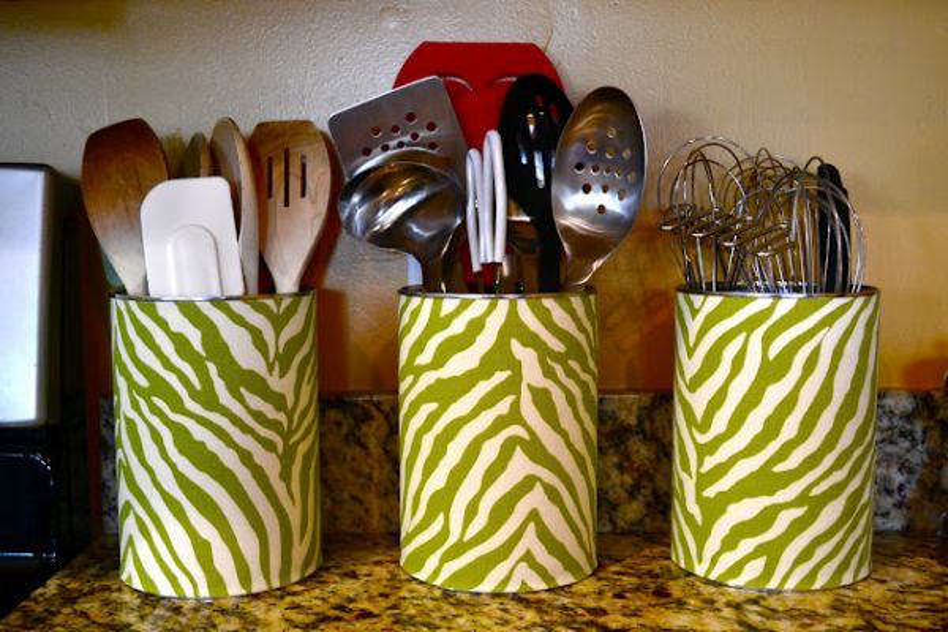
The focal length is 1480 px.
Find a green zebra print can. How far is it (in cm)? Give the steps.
Location: (496, 440)
Edges: (496, 297), (500, 591)
Size in pixels = √((500 - 496)² + (591 - 297)²) = 294 px
Real size ≈ 17.0 cm
Distance = focal length · real size / size in pixels = 1480 · 17.0 / 294 = 85.6 cm
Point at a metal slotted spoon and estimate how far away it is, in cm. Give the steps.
Location: (598, 180)
Edges: (582, 283), (612, 87)
Size in pixels = √((612 - 582)² + (283 - 87)²) = 198 px
Real size ≈ 11.9 cm
Distance = focal length · real size / size in pixels = 1480 · 11.9 / 198 = 88.9 cm
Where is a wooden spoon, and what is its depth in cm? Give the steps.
Location: (122, 193)
Edges: (120, 122), (128, 293)
Size in pixels = √((128 - 120)² + (293 - 122)²) = 171 px
Real size ≈ 10.5 cm
Distance = focal length · real size / size in pixels = 1480 · 10.5 / 171 = 90.9 cm
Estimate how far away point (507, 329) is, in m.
0.844
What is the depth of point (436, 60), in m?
0.953
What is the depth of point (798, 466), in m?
0.860
